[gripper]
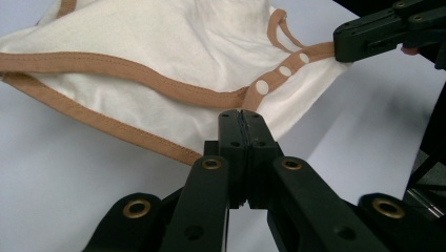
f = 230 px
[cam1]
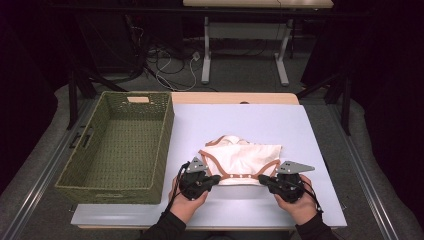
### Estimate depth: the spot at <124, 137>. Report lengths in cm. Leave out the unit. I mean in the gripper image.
10.2

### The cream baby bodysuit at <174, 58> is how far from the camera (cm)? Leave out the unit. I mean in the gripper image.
14.3

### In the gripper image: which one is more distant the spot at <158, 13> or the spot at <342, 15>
spot at <342, 15>

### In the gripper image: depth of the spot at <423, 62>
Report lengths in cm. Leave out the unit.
34.0

